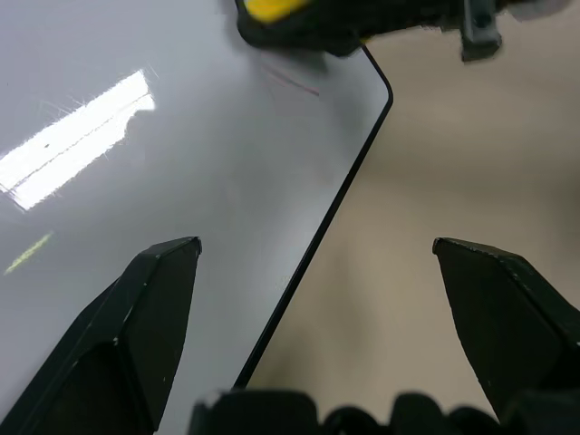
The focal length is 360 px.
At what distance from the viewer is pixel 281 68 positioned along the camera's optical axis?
18.9 cm

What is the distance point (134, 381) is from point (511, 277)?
0.243ft

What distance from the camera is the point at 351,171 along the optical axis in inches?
8.37

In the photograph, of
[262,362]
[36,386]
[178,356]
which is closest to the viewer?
[36,386]

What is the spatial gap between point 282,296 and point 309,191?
5.8 cm

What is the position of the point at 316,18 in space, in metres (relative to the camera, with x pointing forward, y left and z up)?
(0.152, -0.011, 0.086)

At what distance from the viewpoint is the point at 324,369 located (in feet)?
0.479

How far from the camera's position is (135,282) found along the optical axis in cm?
6.9

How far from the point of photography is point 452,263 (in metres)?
0.095

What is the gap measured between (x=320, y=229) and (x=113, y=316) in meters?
0.137

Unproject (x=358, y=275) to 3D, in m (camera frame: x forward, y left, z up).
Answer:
(0.174, -0.033, -0.027)

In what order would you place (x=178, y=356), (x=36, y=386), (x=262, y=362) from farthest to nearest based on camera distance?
1. (x=262, y=362)
2. (x=178, y=356)
3. (x=36, y=386)

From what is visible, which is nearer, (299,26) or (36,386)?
(36,386)

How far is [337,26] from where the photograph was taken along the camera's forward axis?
0.154 meters

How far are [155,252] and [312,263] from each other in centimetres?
10.5

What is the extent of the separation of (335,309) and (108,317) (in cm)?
11.6

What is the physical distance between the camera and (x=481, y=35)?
0.442 ft

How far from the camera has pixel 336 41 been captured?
16.2 cm

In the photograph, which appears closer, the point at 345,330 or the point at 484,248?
the point at 484,248

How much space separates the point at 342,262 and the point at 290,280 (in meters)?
0.027

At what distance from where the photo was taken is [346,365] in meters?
0.147

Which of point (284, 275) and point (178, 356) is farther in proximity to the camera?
point (284, 275)

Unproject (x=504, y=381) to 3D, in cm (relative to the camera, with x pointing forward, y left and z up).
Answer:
(7.2, -4.4, -3.3)
